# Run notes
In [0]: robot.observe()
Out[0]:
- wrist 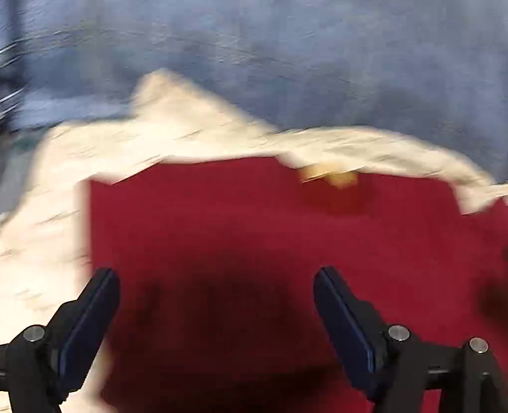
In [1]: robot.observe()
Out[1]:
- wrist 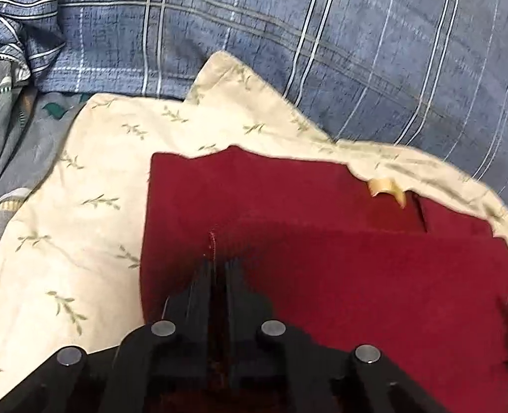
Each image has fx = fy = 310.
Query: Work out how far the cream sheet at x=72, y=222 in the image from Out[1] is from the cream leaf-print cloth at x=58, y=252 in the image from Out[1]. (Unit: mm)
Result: The real-world distance between the cream sheet at x=72, y=222 in the image from Out[1] and the cream leaf-print cloth at x=58, y=252 in the image from Out[1] is approximately 24 millimetres.
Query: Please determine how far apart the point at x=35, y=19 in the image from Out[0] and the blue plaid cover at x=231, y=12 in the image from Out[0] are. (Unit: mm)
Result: The segment joining the point at x=35, y=19 in the image from Out[0] and the blue plaid cover at x=231, y=12 in the image from Out[0] has a length of 222 millimetres.
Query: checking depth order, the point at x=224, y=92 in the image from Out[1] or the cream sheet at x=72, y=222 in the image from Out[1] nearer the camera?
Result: Comparing the point at x=224, y=92 in the image from Out[1] with the cream sheet at x=72, y=222 in the image from Out[1], the nearer to the camera is the cream sheet at x=72, y=222 in the image from Out[1].
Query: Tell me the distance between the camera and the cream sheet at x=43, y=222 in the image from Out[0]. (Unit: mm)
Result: In camera coordinates, the cream sheet at x=43, y=222 in the image from Out[0] has a depth of 200 millimetres.
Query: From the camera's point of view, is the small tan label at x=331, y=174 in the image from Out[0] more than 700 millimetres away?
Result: no
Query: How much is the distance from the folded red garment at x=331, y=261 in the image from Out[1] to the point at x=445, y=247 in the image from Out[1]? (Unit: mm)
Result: As the crow flies, the folded red garment at x=331, y=261 in the image from Out[1] to the point at x=445, y=247 in the image from Out[1] is 130 millimetres.
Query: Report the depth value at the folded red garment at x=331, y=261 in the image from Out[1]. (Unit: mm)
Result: The image puts the folded red garment at x=331, y=261 in the image from Out[1] at a depth of 162 millimetres.
